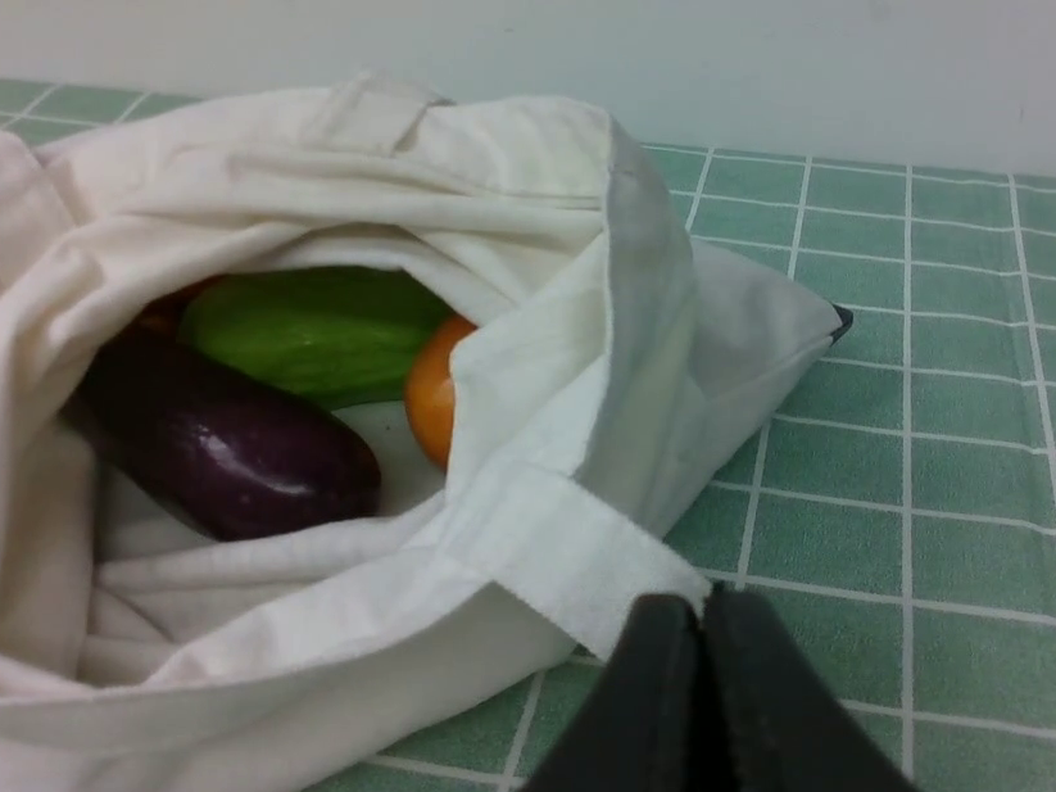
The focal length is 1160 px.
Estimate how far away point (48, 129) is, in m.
0.560
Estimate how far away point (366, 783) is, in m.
0.278
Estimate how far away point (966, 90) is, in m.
0.523
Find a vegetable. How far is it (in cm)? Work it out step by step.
Location: (235, 451)
Edge pixels: (78, 386), (364, 517)
Apparent size = √((364 − 78)² + (517 − 386)²) = 315 px
True size ≈ 8.5 cm
Distance from the camera = focal length × true size ÷ apparent size = 1160 × 8.5 ÷ 315 = 31.3 cm
